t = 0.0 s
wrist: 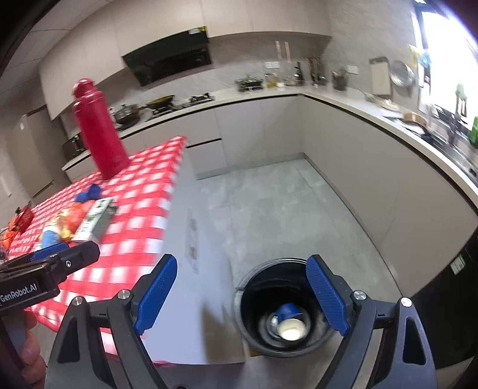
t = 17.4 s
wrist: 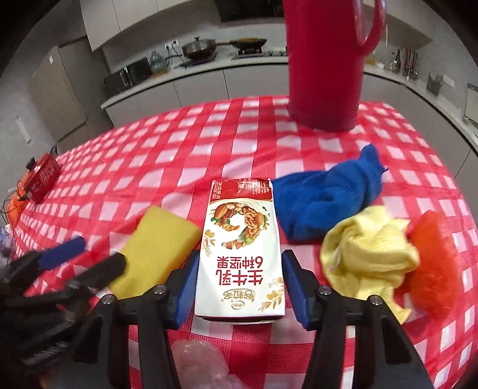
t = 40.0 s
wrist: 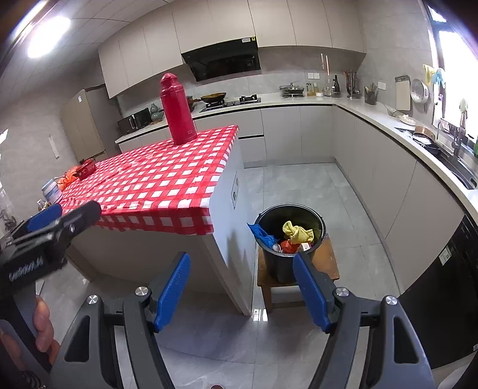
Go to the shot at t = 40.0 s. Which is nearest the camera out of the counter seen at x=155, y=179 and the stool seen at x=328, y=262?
The counter.
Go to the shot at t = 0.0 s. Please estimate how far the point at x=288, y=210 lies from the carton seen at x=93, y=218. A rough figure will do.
1.4 m.
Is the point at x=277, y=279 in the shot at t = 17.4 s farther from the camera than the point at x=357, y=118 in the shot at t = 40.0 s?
No.
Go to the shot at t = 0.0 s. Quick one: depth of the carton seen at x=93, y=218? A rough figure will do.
0.3 m.
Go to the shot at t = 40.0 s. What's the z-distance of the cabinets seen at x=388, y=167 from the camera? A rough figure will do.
0.9 m.
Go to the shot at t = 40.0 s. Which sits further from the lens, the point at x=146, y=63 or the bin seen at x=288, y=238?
The point at x=146, y=63.
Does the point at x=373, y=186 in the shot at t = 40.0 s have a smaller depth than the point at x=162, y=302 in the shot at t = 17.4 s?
No.
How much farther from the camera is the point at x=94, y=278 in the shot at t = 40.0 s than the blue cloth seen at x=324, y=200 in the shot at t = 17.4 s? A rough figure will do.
1.2 m.
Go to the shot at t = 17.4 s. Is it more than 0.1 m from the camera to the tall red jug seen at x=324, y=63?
Yes.
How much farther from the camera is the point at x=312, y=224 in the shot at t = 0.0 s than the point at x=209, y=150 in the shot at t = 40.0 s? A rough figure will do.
0.6 m.
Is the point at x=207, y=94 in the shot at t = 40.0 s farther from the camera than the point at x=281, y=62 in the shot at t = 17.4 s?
Yes.
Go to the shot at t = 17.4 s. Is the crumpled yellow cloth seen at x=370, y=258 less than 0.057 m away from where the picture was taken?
No.
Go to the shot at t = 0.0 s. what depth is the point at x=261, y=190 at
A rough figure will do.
1.7 m.
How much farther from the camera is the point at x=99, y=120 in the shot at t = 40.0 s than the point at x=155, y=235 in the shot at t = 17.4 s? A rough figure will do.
1.7 m.
